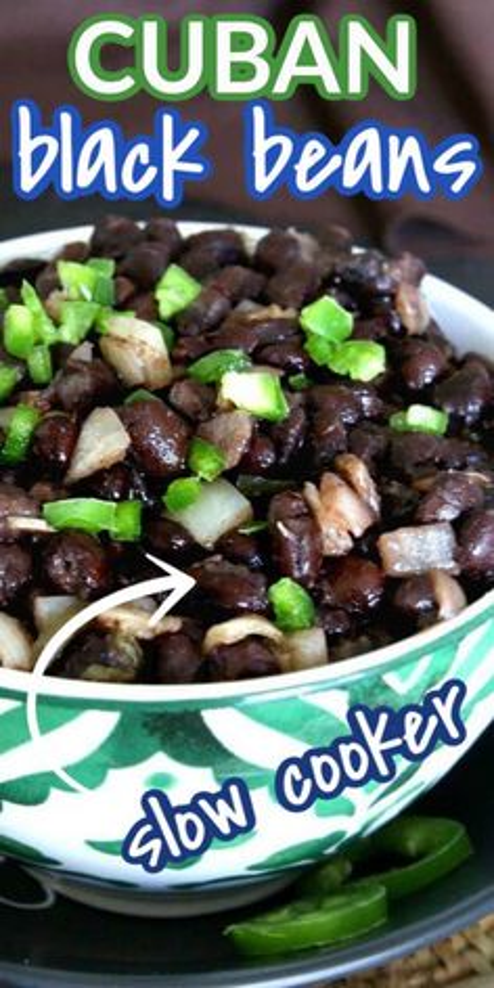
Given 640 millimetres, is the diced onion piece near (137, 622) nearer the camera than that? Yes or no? yes
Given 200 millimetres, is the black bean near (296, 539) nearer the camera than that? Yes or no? no
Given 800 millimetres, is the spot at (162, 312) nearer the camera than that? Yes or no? yes
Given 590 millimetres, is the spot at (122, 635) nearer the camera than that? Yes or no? yes
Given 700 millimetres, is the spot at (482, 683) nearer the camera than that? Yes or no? yes
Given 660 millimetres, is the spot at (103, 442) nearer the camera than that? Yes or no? yes
